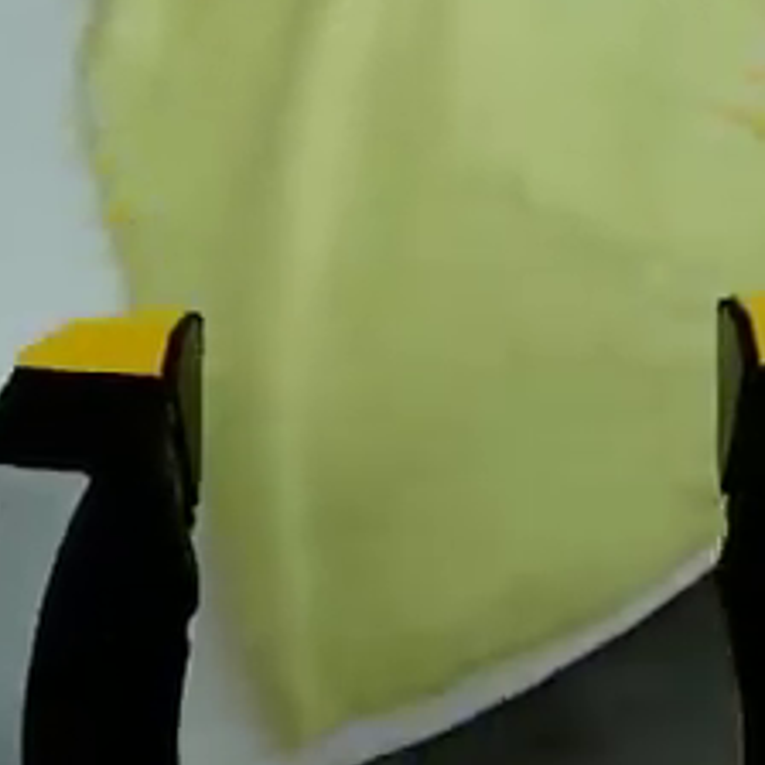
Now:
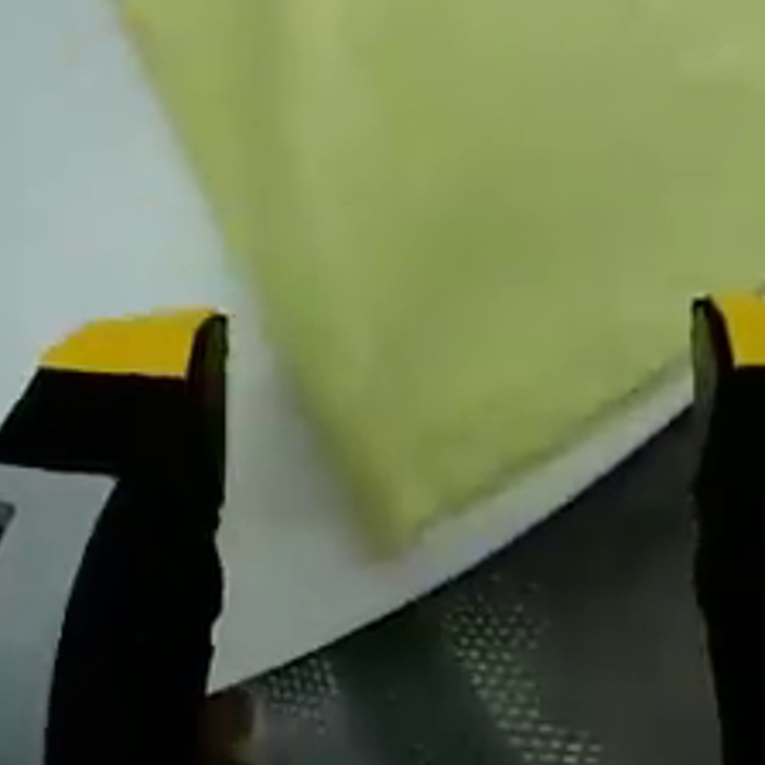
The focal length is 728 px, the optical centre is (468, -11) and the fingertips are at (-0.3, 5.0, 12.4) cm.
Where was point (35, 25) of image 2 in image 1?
[12, 177]
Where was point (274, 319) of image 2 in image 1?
[219, 519]
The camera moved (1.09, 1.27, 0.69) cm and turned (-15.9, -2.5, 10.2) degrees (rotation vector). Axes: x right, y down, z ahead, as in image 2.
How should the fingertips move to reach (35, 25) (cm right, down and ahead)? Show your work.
Match in image 1: (12, 177)
Lens distortion: significant, but it mostly cancels in the depth
Corrected for the turn = (12, 177) rotated by (15.9, 2.5, -10.2) degrees = (94, 39)
Disparity in x = 94 - 35 = 59 px
Pixels from centre = 94 - 468 = -374 px
Depth = (focal length · move right - pixels from centre · move ahead) / disparity = (728 · 1.09 - (-374) · 0.69) / 59 = (793.52 - (-258.06)) / 59 = 1051.58 / 59 = 17.8 cm
Right of the camera ≈ -12.1 cm
Down from the camera ≈ 1.0 cm
Offset = (right, down, depth) - fingertips = (-12.1, 1.0, 17.8) - (-0.3, 5.0, 12.4) = (-11.8, -4.0, 5.4) cm
Between the fingers? no
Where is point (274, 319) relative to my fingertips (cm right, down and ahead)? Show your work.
Match in image 1: (219, 519)
Lens distortion: too large to triangulate
Estimated depth ≈ 14.3 cm
Right of the camera ≈ -4.2 cm
Down from the camera ≈ 7.2 cm
Offset = (right, down, depth) - fingertips = (-4.2, 7.2, 14.3) - (-0.3, 5.0, 12.4) = (-3.9, 2.2, 1.9) cm
Between the fingers? no
